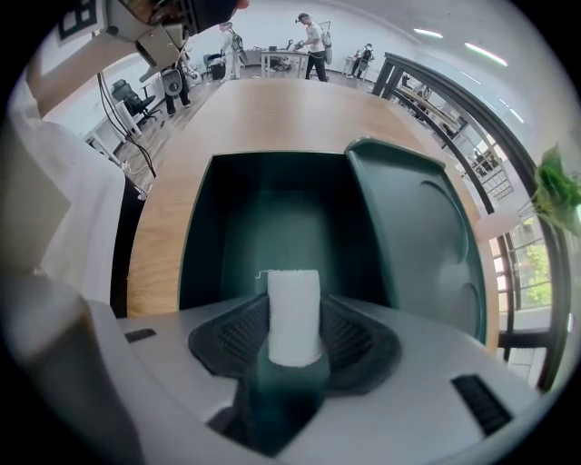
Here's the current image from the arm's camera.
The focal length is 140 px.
Question: Work out how far the light wooden table at pixel (264, 119) is from the camera's viewpoint. Measure in m.
Answer: It's roughly 0.227 m from the lens.

Question: Which of the two, pixel (314, 115) or pixel (225, 144), is further from the camera?
Answer: Probably pixel (314, 115).

Question: how far past pixel (256, 116) is pixel (345, 105), depth-wise
Measure in m.
Answer: About 0.063 m further away.

